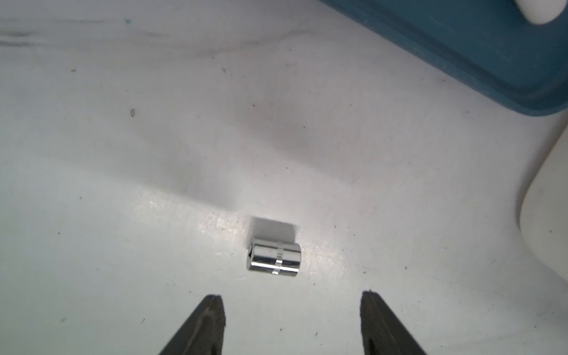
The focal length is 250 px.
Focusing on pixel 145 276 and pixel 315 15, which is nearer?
pixel 315 15

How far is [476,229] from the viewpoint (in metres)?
0.16

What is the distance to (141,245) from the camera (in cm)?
12.5

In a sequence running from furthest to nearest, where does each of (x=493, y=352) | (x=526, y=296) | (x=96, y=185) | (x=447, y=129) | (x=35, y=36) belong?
(x=493, y=352), (x=526, y=296), (x=447, y=129), (x=96, y=185), (x=35, y=36)

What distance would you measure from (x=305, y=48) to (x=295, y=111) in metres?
0.03

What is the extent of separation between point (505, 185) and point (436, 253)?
55 millimetres

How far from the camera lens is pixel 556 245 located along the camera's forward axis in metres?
0.14

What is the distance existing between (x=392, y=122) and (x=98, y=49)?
5.04 inches

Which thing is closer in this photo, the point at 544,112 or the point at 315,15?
the point at 315,15

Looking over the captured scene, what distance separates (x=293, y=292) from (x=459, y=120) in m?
0.13

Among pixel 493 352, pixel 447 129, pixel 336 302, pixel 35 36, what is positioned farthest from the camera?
pixel 493 352

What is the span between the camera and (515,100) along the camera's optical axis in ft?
0.41

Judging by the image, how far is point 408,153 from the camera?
132 millimetres

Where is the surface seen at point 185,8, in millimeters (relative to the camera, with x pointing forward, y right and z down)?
(91, -37, -59)

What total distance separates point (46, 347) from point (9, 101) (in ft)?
0.39

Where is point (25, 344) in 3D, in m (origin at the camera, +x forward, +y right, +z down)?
(0.135, -0.132, 0.079)

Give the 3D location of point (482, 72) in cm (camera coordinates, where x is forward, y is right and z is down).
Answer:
(12.0, 9.6, -4.7)

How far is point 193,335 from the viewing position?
7.2 centimetres

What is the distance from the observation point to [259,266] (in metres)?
0.13

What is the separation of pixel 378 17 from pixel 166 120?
9.7 centimetres

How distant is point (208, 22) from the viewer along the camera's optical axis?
3.70 inches

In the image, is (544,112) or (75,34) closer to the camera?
(75,34)

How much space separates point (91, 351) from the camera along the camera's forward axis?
0.14m
